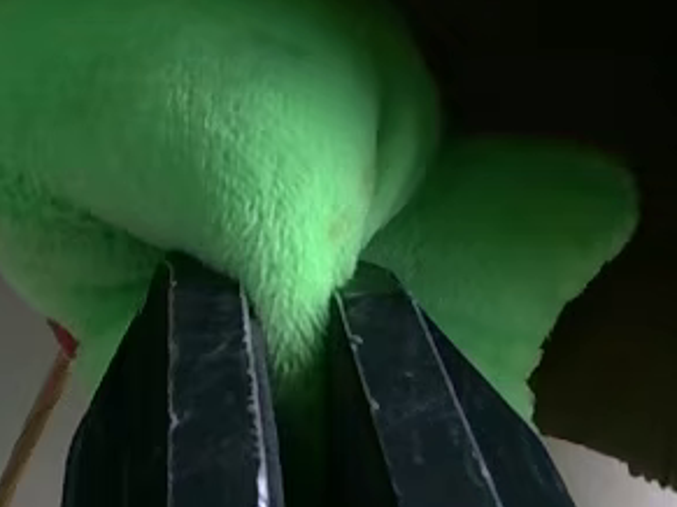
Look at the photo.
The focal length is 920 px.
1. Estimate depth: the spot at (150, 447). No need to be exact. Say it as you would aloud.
sixty-three millimetres
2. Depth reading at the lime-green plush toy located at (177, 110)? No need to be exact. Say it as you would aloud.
seventy-eight millimetres
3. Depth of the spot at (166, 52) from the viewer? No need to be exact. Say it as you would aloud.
seventy-nine millimetres
